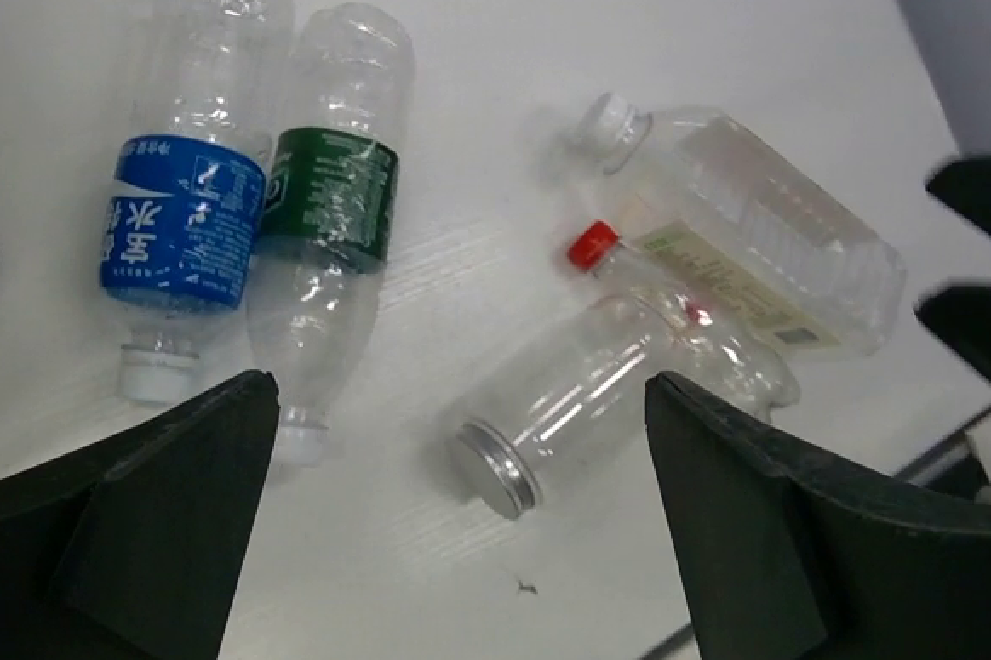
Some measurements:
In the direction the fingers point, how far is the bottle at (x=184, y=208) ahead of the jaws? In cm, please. approx. 12.9 cm
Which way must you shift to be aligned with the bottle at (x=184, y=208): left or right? left
